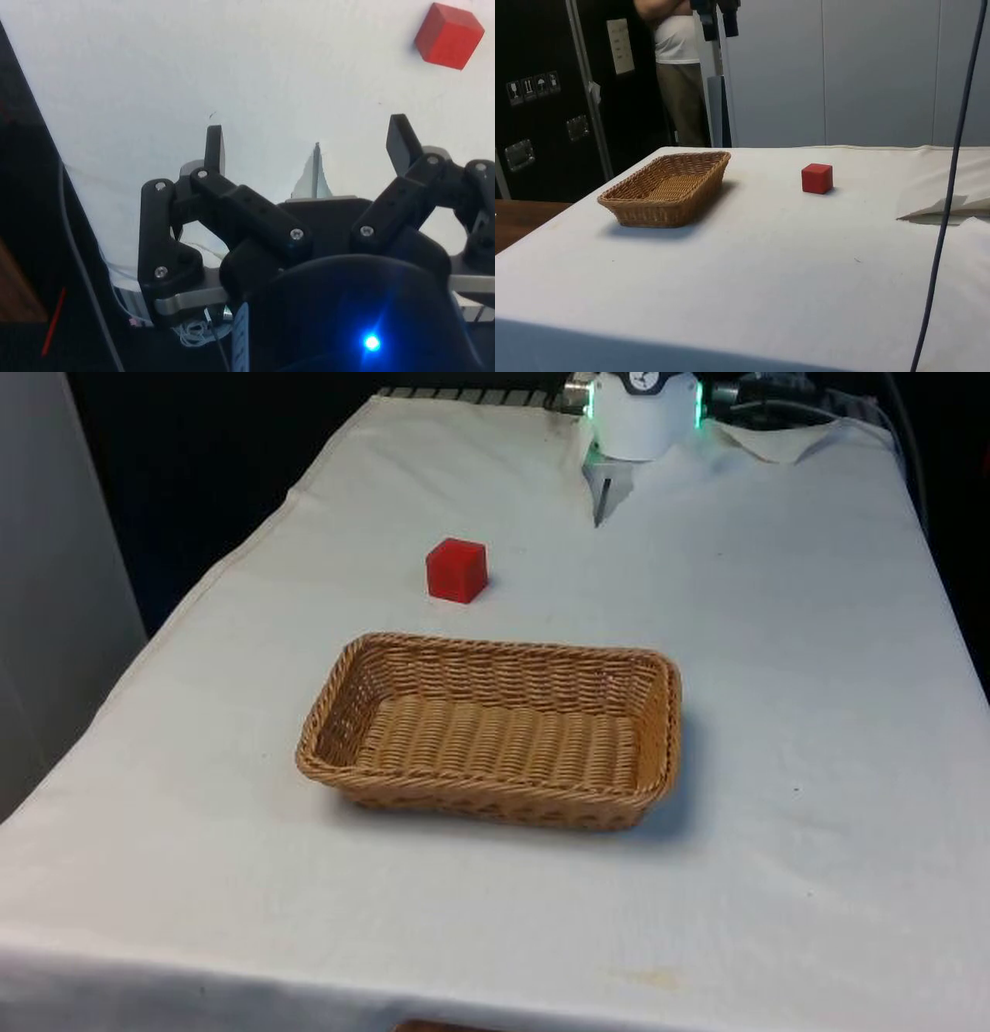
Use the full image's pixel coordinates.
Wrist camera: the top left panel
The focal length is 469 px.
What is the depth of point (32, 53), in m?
0.591
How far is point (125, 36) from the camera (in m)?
0.572
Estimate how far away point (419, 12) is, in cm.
54.6
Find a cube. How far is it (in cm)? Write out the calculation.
Location: (449, 35)
Edges: (421, 23), (474, 50)
Size in the image = sqrt((474 - 421)^2 + (50 - 23)^2) = 59 px
Actual size ≈ 6.8 cm
Distance = focal length * actual size / size in the image = 469 * 6.8 / 59 = 54.1 cm
